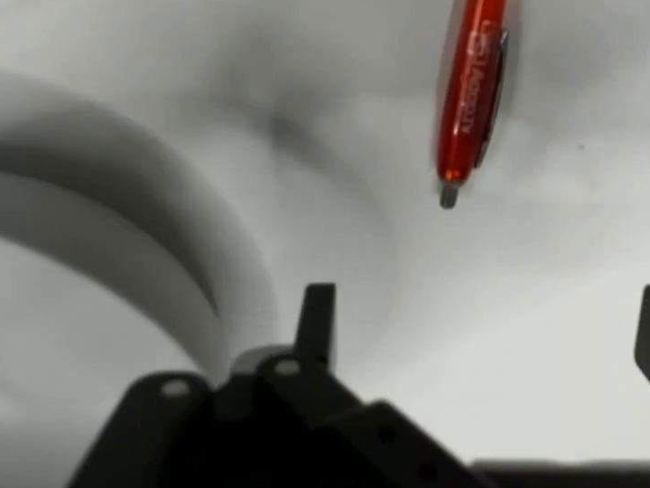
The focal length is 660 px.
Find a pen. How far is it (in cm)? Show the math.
Location: (478, 86)
Opposite edges: (454, 55), (504, 65)
Apparent size = √((504 - 454)² + (65 - 55)²) = 51 px
Real size ≈ 1.5 cm
Depth = focal length · real size / apparent size = 660 · 1.5 / 51 = 19.4 cm
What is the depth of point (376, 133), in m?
0.22
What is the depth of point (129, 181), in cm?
22.8
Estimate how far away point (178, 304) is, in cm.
19.5
